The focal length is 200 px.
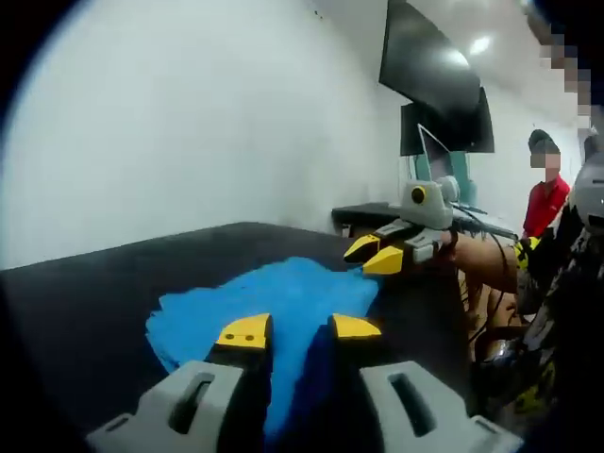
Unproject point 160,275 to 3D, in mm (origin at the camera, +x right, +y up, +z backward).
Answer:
(-234, -79, -254)

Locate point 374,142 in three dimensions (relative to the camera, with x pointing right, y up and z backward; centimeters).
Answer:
(68.8, 84.6, -179.5)

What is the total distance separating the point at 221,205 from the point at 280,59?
2.489 feet

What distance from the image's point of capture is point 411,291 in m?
0.24

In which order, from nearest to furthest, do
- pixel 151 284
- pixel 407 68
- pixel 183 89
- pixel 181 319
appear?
1. pixel 181 319
2. pixel 151 284
3. pixel 407 68
4. pixel 183 89

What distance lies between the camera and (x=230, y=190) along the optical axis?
678mm

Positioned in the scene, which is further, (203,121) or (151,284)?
(203,121)

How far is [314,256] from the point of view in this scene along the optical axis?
390 mm

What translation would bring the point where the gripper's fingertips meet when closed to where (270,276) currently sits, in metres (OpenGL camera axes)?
(-0.039, -0.009, -0.102)

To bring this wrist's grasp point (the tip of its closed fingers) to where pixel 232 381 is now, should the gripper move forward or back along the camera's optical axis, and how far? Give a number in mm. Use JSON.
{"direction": "back", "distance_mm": 80}

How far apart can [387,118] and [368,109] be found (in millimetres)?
514

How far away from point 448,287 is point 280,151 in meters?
0.82

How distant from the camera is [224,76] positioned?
533 mm

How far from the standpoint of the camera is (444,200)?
0.23 metres

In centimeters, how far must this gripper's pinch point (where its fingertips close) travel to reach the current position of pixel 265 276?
11.5

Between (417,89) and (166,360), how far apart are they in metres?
0.69

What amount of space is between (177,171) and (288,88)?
66.0 cm

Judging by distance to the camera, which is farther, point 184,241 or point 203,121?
point 203,121

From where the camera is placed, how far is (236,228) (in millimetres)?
626

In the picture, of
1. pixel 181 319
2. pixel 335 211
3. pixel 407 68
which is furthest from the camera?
pixel 335 211

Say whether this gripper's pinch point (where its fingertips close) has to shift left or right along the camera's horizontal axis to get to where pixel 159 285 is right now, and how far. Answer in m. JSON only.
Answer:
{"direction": "left", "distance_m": 0.208}

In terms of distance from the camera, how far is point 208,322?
0.487 feet

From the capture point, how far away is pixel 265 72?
0.67m

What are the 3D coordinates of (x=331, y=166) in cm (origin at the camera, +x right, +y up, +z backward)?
(16.5, 37.8, -121.6)

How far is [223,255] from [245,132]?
0.52 m

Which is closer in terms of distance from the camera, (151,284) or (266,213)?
(151,284)

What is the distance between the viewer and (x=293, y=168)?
930 millimetres
